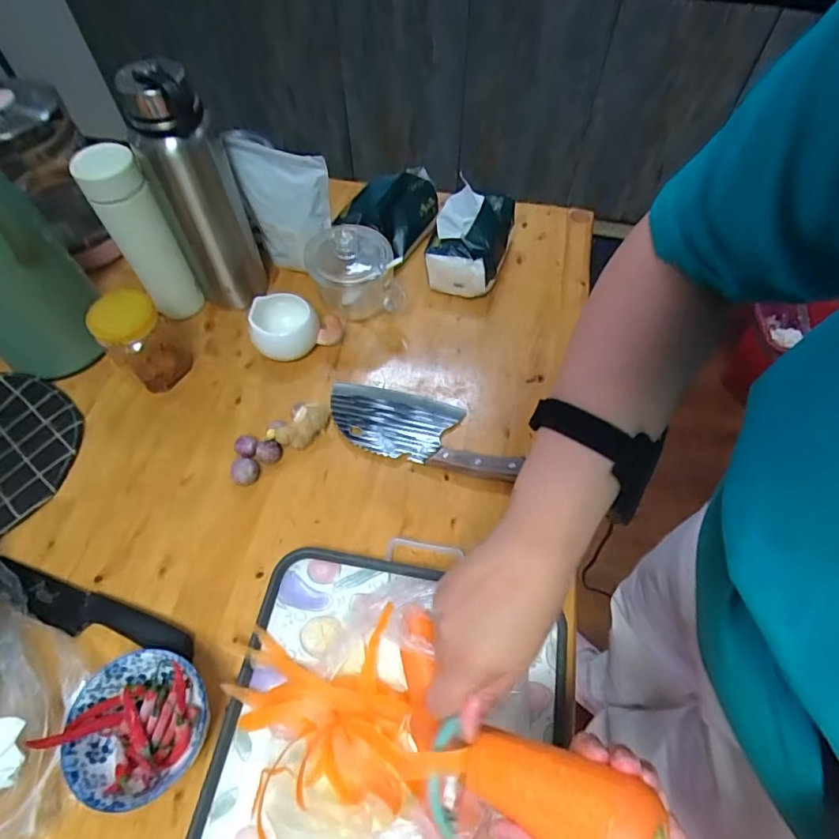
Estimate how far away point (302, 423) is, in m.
0.58
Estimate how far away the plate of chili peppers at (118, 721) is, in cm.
43.5
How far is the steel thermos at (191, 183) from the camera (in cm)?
60.5
